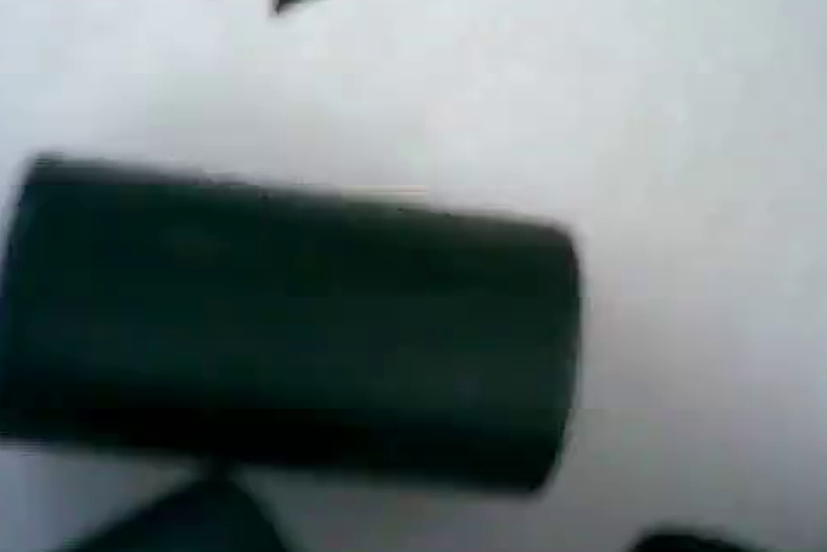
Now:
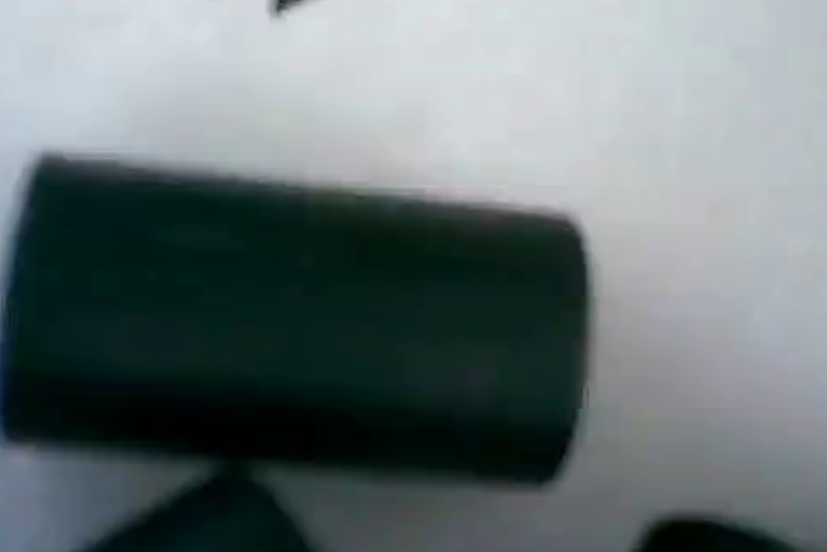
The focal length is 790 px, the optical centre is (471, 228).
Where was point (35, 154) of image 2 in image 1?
[31, 155]
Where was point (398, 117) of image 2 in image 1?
[396, 121]
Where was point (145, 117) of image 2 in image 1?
[145, 116]
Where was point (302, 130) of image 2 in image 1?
[301, 131]
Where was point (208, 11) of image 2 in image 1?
[210, 12]
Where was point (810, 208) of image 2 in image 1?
[805, 220]
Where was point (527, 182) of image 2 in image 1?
[524, 188]
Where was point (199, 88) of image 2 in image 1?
[200, 87]
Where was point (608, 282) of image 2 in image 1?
[602, 289]
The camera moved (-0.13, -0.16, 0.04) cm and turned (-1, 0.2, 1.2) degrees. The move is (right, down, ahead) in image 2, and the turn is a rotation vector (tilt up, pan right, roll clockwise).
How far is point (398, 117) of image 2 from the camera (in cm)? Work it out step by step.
Same point in image 1: (396, 121)
Lens distortion: small
With the camera's turn undone = (396, 121) rotated by (1, -0.2, -1.2) degrees = (391, 109)
Disparity in y = 109 - 117 = -8 px, too small to triangulate
Depth ≈ 15.0 cm
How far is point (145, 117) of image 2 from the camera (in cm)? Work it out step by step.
Same point in image 1: (145, 116)
Lens distortion: small
With the camera's turn undone = (145, 116) rotated by (1, -0.2, -1.2) degrees = (138, 109)
Disparity in y = 109 - 117 = -8 px, too small to triangulate
Depth ≈ 15.2 cm
